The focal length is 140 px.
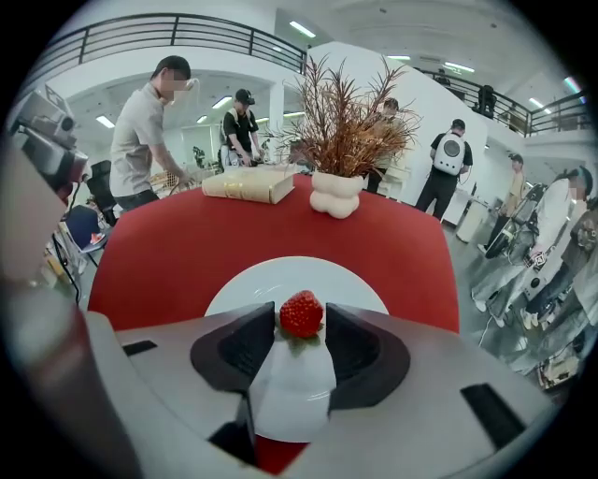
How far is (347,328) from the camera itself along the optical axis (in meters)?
0.076

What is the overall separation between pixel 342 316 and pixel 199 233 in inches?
9.19

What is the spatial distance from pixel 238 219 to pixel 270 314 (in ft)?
0.630

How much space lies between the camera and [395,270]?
6.06 inches

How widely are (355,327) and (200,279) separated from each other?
155 mm

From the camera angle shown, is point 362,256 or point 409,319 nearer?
point 409,319

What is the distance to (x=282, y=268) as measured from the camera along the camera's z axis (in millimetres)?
140

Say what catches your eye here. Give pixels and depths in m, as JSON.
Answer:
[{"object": "white plate", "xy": [272, 280], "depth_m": 0.130}, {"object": "red table", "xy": [177, 252], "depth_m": 0.164}]

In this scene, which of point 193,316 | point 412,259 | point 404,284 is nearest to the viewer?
point 193,316

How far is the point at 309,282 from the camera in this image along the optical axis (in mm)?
130

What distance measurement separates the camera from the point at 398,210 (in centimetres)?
32.1

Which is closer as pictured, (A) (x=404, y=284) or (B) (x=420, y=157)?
(A) (x=404, y=284)

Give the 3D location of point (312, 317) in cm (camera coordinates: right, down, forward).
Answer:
(1.1, 6.3, 10.2)

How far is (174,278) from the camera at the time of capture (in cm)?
12.8

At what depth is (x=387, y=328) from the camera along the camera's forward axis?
58mm

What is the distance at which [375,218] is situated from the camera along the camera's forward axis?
0.893 feet

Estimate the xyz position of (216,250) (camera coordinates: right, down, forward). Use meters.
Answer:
(-0.111, 0.018, 0.173)

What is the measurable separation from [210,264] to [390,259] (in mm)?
231
